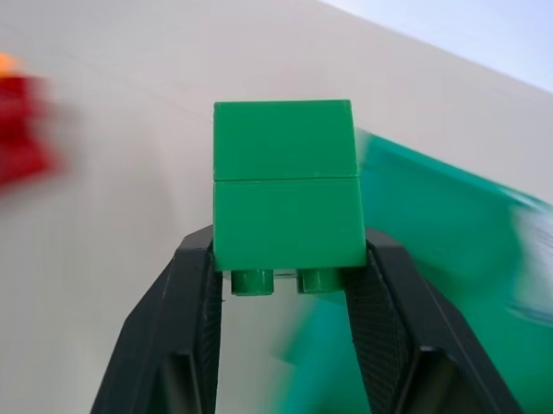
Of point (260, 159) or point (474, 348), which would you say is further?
point (260, 159)

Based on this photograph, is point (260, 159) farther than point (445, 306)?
Yes

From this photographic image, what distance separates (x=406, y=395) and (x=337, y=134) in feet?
0.181

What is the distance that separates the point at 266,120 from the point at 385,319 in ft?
0.166

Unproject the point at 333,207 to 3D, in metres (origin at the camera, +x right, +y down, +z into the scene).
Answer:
(0.013, 0.000, 0.081)

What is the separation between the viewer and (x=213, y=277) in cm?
7.5

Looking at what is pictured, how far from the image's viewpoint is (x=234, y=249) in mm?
78

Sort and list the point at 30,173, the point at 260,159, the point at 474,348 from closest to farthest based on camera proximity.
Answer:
1. the point at 474,348
2. the point at 260,159
3. the point at 30,173

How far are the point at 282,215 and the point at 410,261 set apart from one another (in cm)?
2.8

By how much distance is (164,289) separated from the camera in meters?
0.065

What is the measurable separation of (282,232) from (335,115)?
0.103 feet

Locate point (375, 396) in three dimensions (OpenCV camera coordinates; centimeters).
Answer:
(1.9, 3.7, 7.2)

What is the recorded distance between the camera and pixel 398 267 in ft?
0.233

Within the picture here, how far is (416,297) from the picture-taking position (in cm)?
6.4

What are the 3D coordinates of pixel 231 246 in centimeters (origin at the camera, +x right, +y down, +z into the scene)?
(-1.0, 0.8, 7.8)

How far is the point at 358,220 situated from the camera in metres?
0.081

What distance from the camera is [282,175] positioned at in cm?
8.3

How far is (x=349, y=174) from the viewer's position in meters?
0.084

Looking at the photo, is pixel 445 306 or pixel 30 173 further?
pixel 30 173

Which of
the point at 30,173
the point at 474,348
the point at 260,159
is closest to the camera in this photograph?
the point at 474,348

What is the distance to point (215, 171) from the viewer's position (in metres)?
0.084
